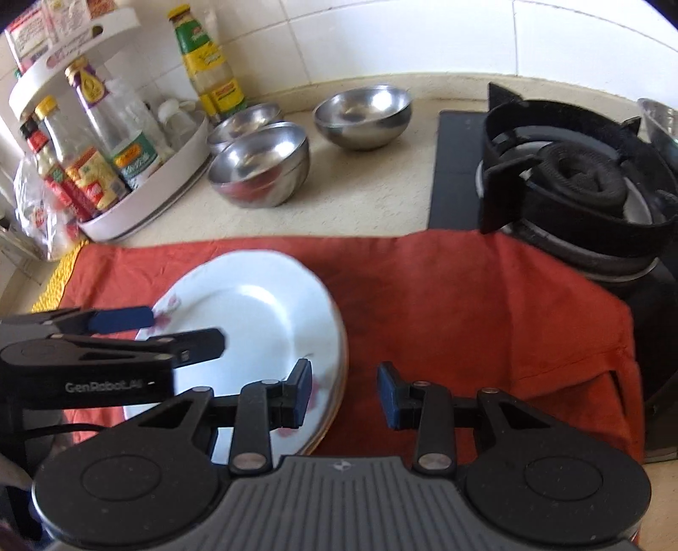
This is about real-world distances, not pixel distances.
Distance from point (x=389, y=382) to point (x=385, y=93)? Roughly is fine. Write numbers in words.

Thirty-five centimetres.

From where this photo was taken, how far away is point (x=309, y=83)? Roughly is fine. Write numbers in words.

Forty-three centimetres.

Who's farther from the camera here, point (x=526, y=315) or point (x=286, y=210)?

Point (x=286, y=210).

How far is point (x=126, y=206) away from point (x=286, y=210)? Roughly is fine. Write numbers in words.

Twenty-five centimetres.

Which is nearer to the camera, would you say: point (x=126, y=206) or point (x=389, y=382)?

Point (x=389, y=382).

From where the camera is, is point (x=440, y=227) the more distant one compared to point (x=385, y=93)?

No.

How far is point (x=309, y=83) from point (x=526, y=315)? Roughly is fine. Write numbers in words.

Forty-seven centimetres.

